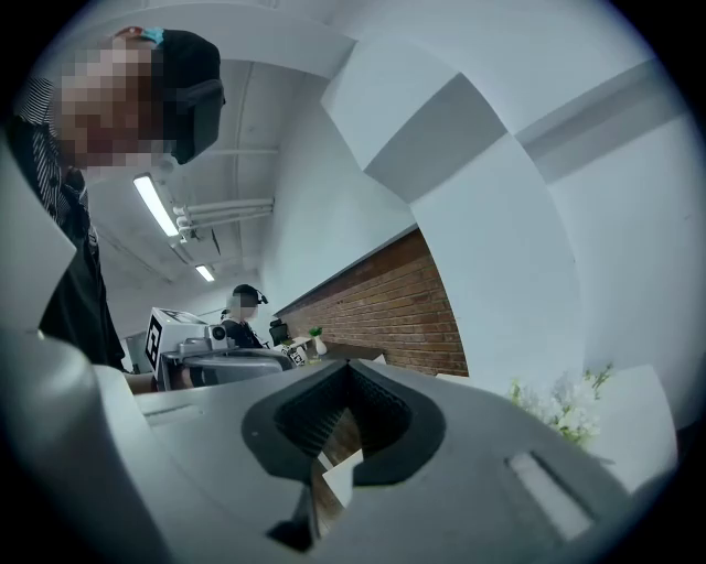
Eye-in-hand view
brick wall visible? -> yes
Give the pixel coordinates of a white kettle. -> no white kettle in view
